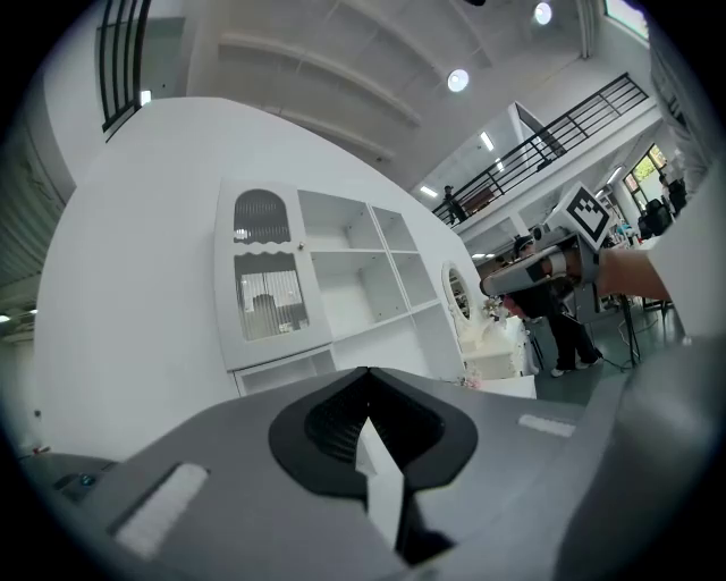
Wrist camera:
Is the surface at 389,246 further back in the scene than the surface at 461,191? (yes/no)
no

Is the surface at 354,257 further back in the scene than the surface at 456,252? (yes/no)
no

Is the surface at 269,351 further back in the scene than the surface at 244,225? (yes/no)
no

